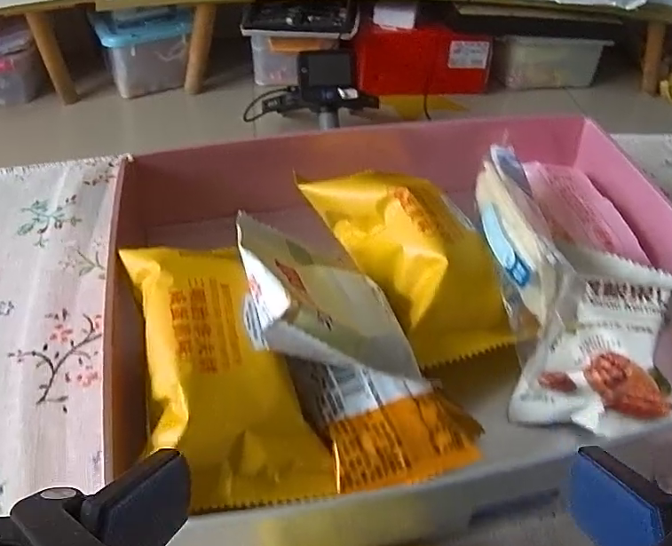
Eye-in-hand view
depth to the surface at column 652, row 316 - 22.4 cm
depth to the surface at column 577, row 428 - 24.1 cm
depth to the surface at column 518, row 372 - 26.1 cm
